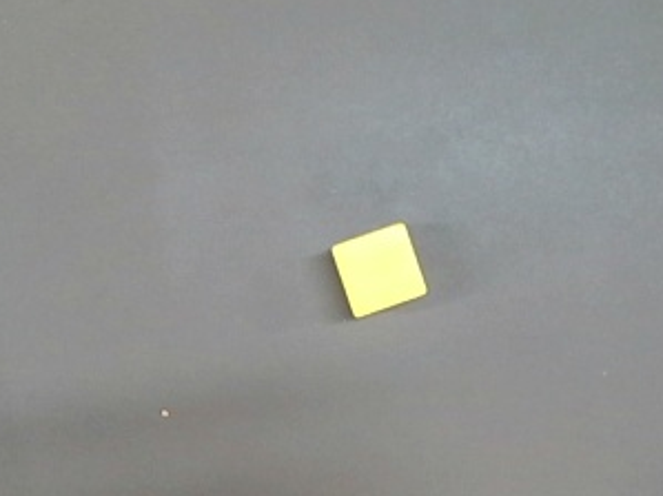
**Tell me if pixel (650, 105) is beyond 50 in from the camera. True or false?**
False.

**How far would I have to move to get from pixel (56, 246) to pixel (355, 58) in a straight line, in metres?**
The distance is about 0.243 m.

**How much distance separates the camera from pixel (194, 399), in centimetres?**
I'd estimate 59.9 cm.

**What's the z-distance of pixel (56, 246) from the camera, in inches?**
Approximately 23.7 in.

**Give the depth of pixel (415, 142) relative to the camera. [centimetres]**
About 59.7 cm from the camera.

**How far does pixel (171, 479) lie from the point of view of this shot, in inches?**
I'd say 23.6 in.

